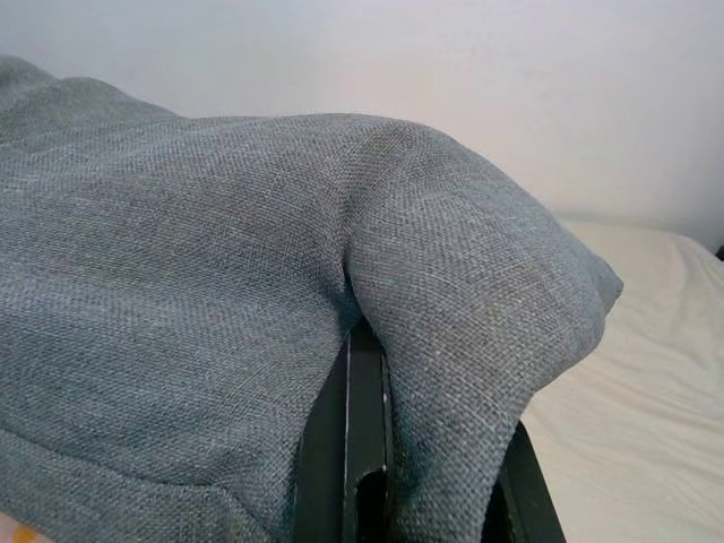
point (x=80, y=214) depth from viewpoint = 10.7 cm
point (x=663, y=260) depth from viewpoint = 89.0 cm
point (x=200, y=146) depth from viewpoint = 11.5 cm
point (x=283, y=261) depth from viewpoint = 10.5 cm
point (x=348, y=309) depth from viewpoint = 10.2 cm
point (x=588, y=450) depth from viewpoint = 54.0 cm
